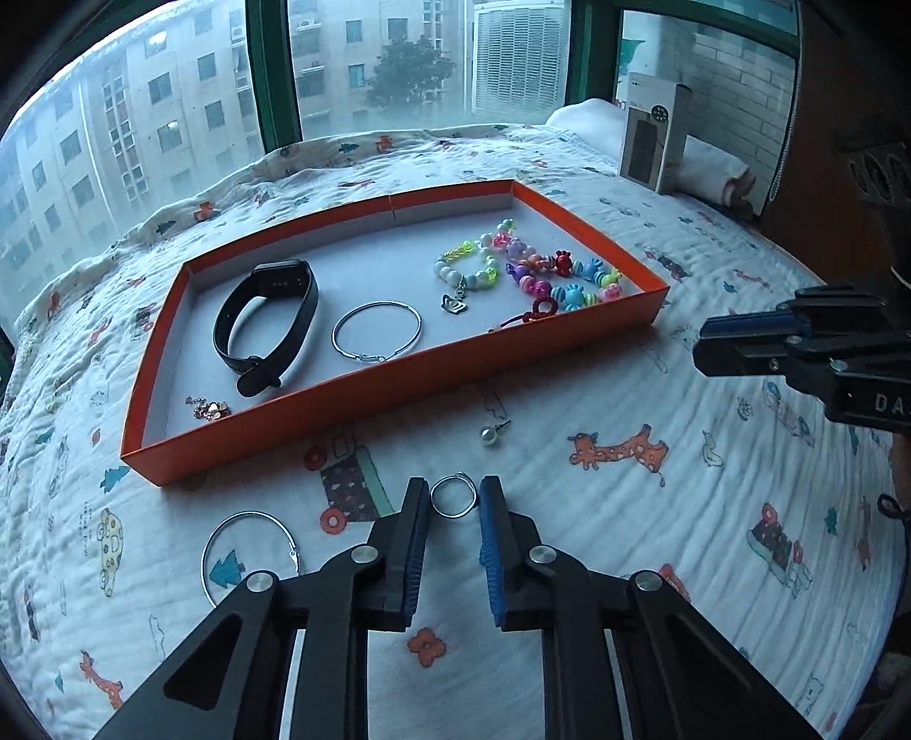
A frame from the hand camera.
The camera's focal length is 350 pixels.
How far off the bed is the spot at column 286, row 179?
1.8 centimetres.
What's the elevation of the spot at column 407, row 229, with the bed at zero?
0.0 centimetres.
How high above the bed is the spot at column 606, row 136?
4.4 centimetres.
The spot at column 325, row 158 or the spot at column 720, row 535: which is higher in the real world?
The spot at column 325, row 158.
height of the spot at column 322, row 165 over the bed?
1.8 centimetres.
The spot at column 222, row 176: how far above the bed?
4.7 centimetres.
